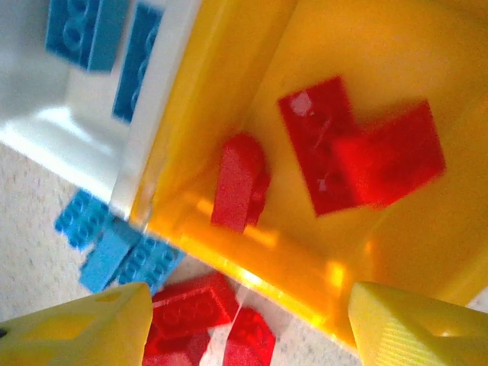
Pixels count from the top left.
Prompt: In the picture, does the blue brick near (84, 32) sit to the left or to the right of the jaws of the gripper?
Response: left

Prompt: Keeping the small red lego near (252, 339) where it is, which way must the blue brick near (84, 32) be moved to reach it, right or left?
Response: right

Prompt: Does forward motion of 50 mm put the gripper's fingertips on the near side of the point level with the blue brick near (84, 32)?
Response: yes

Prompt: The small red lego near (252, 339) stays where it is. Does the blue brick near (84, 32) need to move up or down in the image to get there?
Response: down

